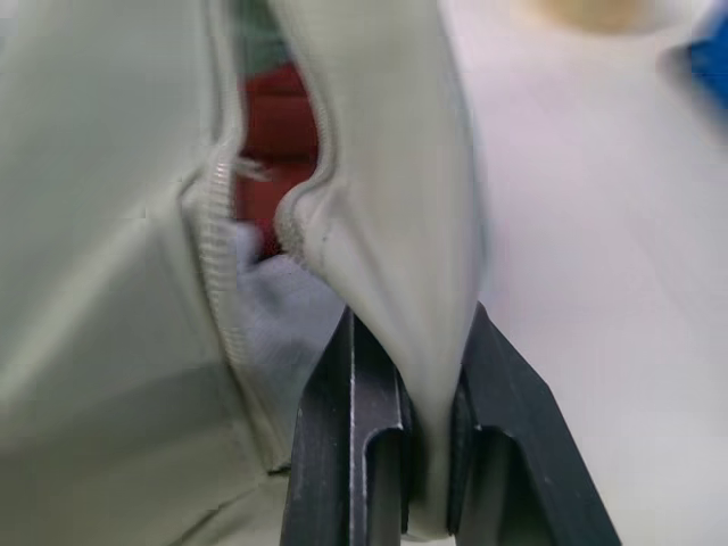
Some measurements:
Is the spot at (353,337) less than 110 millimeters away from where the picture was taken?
yep
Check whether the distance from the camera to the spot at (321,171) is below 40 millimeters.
nope
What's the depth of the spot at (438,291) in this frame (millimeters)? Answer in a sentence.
The distance between the camera and the spot at (438,291) comes out to 65 millimeters.
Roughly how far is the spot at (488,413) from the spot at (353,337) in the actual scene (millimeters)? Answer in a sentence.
From the spot at (488,413) to the spot at (353,337) it is 21 millimeters.
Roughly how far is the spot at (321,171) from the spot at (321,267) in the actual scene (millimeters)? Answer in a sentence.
The distance from the spot at (321,171) to the spot at (321,267) is 17 millimeters.
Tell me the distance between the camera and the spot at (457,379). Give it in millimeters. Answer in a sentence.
By my estimate, the spot at (457,379) is 63 millimeters from the camera.
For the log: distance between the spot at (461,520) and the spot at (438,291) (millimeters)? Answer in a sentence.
Measured in 3D, the distance from the spot at (461,520) to the spot at (438,291) is 33 millimeters.
